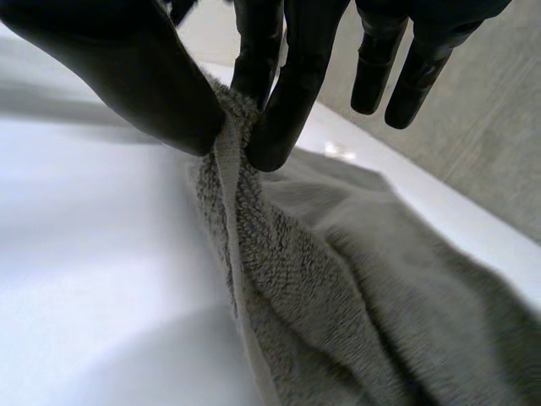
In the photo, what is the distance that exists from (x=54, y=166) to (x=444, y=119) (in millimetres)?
649

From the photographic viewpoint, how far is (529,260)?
48.1 centimetres

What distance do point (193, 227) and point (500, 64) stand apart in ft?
1.970

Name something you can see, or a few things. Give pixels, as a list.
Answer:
- towel (279,279)

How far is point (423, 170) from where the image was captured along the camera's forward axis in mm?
677

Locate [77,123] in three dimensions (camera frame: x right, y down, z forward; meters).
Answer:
(-0.202, -0.082, 0.352)

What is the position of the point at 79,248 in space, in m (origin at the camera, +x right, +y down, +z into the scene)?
(-0.126, 0.032, 0.222)

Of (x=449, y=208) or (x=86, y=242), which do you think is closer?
(x=86, y=242)

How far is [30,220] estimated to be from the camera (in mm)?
227

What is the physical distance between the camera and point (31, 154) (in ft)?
0.936

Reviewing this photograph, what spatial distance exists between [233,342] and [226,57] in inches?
31.15

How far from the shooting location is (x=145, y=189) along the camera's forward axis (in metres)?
0.296

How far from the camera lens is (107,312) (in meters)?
0.192

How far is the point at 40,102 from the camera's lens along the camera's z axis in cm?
36.1

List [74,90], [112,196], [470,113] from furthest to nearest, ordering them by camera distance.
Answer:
[470,113]
[74,90]
[112,196]

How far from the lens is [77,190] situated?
26.7cm

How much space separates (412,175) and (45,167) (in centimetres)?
57.0

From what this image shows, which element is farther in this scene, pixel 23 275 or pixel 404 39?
pixel 404 39
